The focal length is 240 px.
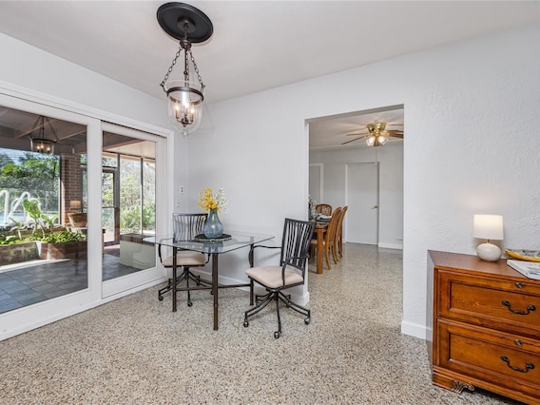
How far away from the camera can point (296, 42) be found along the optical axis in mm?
2070

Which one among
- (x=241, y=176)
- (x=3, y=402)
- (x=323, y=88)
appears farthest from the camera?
(x=241, y=176)

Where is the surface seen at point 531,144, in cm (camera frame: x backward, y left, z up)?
(-184, -191, 42)

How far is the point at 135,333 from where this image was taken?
214 centimetres

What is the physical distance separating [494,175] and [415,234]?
0.72m

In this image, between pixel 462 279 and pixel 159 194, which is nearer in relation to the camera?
pixel 462 279

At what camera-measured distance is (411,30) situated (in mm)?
1932

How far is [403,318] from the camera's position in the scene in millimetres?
2259

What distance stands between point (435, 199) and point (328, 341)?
4.99ft

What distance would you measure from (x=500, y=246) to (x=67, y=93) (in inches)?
160

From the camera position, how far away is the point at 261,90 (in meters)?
3.02

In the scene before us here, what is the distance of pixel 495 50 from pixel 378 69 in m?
0.83

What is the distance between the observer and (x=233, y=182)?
3.25 m

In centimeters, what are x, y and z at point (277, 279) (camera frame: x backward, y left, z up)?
(-228, -6, -71)

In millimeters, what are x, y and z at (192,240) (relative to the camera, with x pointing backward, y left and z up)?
(-2669, 855, -412)

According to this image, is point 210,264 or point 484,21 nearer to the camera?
point 484,21

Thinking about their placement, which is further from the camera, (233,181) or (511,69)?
(233,181)

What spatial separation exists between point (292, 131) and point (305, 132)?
0.15 m

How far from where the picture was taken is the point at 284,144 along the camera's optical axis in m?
2.87

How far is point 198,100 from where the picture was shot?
6.47 ft

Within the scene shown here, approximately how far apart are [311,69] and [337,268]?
3053 millimetres

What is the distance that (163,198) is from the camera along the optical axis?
344 cm

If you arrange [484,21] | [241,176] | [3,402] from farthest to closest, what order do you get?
[241,176] → [484,21] → [3,402]
